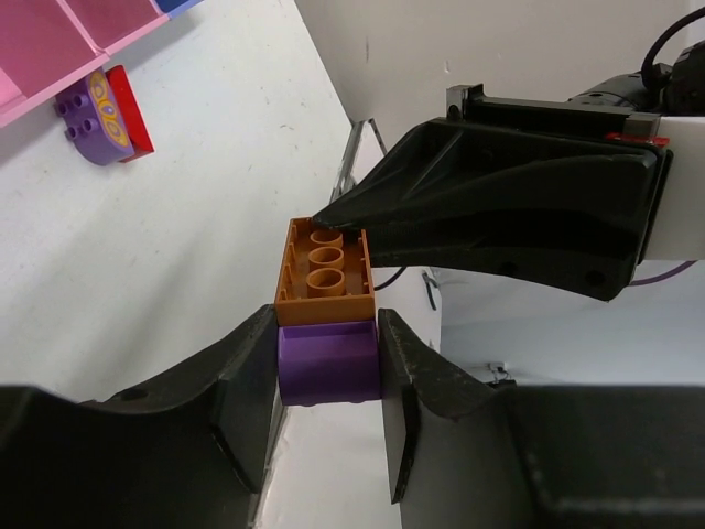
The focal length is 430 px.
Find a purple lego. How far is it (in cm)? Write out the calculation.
Position in the image: (328, 360)
Edge pixels: (325, 325), (331, 401)
Apparent span = sqrt((331 - 325)**2 + (401 - 325)**2) = 76 px
Physical span ~ 2.4 cm
Distance = focal length * physical span / apparent span = 430 * 2.4 / 76 = 13.6 cm
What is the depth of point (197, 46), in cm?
43.9
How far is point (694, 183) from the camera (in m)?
0.157
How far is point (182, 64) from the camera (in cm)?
41.4
